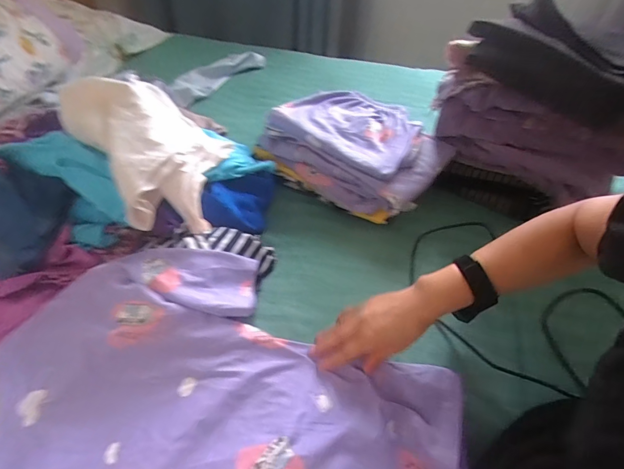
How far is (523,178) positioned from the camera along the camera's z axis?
2.149 feet

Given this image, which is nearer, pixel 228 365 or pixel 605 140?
pixel 228 365

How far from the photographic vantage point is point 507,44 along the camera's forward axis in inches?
22.21

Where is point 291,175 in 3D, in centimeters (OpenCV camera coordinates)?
(-4.0, -11.5, 68.7)

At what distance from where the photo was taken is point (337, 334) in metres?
0.478

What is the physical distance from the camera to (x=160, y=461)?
0.385m

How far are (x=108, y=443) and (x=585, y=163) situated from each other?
80.8cm

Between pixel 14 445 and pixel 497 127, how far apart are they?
33.22 inches

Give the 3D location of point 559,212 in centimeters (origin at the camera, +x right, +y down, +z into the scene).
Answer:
(29.2, -2.6, 41.7)

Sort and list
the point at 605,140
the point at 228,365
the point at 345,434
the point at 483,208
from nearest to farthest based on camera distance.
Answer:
the point at 345,434 < the point at 228,365 < the point at 605,140 < the point at 483,208

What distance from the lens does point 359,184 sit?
2.053ft

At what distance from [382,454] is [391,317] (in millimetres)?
156

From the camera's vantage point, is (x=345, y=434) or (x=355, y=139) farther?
(x=355, y=139)

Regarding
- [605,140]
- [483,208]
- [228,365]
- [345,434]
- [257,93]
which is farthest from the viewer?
[257,93]

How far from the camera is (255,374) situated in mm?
453

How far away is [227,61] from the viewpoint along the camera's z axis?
1.046 metres

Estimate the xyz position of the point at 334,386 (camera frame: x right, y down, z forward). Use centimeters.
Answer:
(2.9, 19.6, 45.9)

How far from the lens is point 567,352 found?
51.5cm

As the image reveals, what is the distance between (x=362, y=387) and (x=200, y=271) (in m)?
0.266

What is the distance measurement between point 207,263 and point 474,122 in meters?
0.546

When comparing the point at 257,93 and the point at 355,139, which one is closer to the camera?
the point at 355,139

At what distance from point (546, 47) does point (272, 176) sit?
18.96 inches

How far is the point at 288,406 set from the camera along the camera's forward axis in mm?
440
